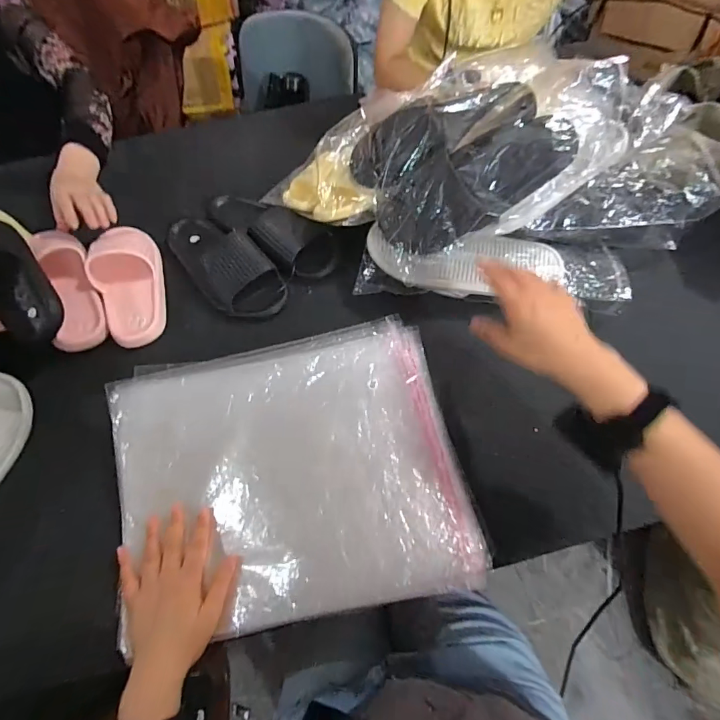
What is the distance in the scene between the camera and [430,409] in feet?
1.723

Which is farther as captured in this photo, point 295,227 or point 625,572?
point 625,572

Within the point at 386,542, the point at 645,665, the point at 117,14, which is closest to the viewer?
the point at 386,542

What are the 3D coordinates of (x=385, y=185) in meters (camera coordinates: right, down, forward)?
(0.036, -0.247, 0.594)

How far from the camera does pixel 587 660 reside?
106.7 cm

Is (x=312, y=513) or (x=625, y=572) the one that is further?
(x=625, y=572)

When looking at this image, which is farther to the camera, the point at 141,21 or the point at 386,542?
the point at 141,21

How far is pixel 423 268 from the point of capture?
58.2cm

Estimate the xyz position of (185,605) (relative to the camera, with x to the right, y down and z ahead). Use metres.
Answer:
(-0.180, 0.254, 0.434)

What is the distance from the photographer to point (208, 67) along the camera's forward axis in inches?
75.64

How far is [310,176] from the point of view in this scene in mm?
708

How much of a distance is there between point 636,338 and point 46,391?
92.6 cm

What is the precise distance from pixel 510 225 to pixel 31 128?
1.089 metres

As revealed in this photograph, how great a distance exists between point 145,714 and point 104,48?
1506mm

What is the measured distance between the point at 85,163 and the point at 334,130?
17.90 inches

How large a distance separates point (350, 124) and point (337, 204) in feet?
0.458

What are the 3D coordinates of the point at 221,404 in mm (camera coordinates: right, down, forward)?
(-175, 56, 532)

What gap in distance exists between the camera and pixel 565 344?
0.393 meters

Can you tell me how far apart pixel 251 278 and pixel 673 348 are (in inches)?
27.18

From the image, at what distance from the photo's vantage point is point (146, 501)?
49.8cm

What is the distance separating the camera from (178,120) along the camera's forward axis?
134.6 centimetres

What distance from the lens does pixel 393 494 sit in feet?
1.561

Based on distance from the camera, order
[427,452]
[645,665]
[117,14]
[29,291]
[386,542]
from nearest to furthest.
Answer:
1. [386,542]
2. [427,452]
3. [29,291]
4. [645,665]
5. [117,14]
